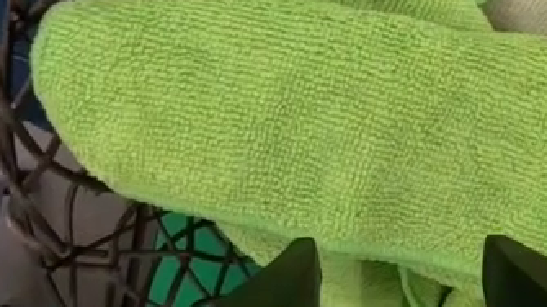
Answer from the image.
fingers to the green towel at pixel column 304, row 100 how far About 6.3 cm
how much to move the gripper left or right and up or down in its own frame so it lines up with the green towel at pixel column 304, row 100 2.2 cm to the left and 2.3 cm up
